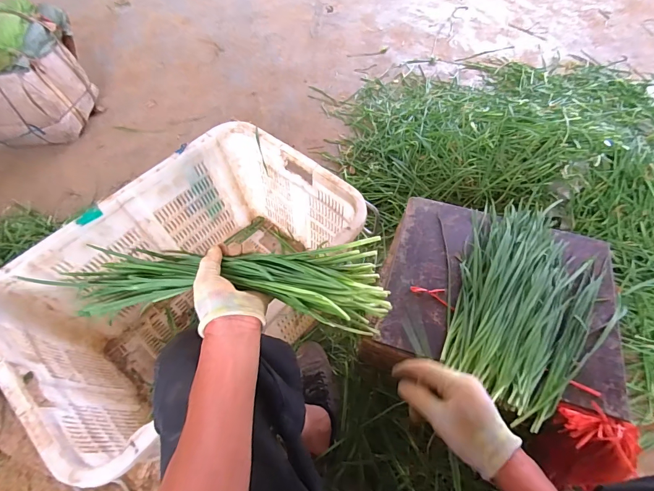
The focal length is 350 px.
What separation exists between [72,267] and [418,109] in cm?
116.3

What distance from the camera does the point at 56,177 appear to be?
50.98 inches

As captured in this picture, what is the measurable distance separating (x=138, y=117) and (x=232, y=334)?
1.309 m

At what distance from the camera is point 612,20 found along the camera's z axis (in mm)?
1603

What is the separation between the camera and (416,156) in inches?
44.66

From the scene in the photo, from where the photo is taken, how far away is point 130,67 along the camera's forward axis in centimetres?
158.5

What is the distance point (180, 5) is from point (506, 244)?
2066mm

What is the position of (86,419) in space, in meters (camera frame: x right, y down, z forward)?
(-0.432, 0.312, 0.647)

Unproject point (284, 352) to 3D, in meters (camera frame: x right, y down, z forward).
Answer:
(-0.076, 0.192, 0.636)

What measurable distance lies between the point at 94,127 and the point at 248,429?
139.6 cm

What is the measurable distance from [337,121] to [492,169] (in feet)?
2.033

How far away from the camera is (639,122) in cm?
114.1

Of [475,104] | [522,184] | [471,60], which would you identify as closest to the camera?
[522,184]

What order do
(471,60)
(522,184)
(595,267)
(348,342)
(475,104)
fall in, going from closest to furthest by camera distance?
(595,267), (348,342), (522,184), (475,104), (471,60)

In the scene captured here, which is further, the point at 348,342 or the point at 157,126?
the point at 157,126

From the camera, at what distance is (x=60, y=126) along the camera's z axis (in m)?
1.255

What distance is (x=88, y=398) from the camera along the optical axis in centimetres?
71.6

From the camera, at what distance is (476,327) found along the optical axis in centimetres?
60.1

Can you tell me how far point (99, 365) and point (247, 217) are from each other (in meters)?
0.540

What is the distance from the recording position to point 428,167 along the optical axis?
1.109 m

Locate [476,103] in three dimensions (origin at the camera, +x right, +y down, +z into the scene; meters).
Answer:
(0.525, -0.496, 1.198)

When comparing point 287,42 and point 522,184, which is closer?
point 522,184

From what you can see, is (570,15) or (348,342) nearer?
(348,342)
